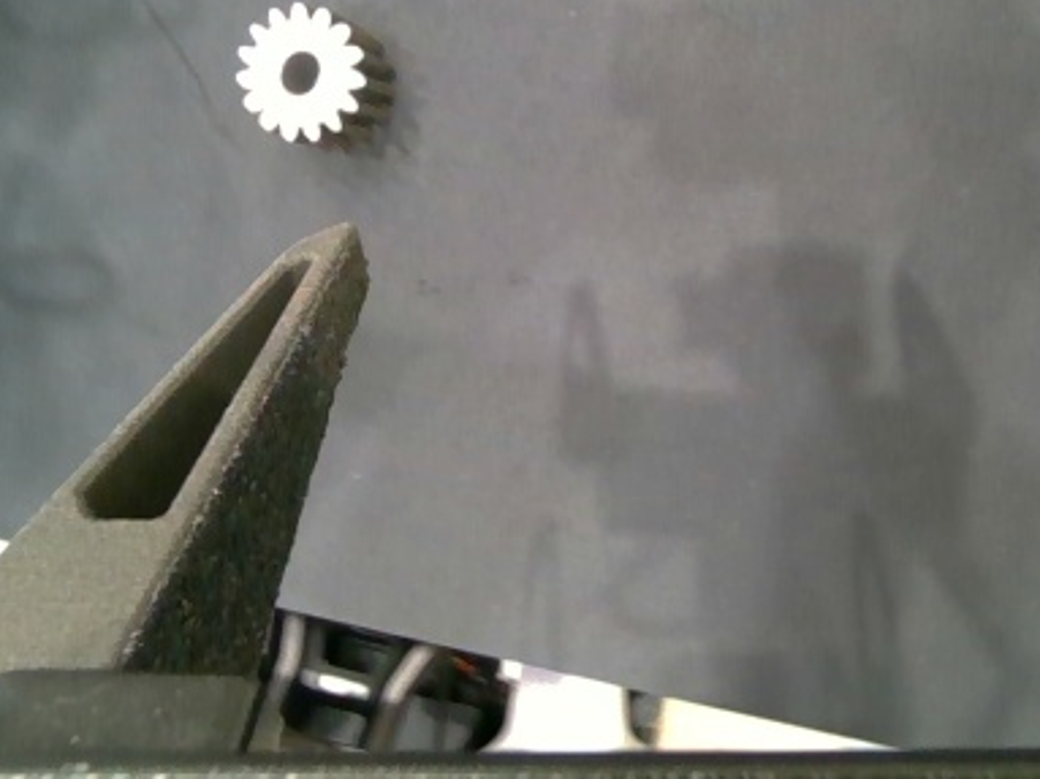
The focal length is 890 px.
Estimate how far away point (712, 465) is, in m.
0.28
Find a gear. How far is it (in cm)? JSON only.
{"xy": [319, 74], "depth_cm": 28.4}
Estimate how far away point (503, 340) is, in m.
0.29
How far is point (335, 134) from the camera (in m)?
0.29
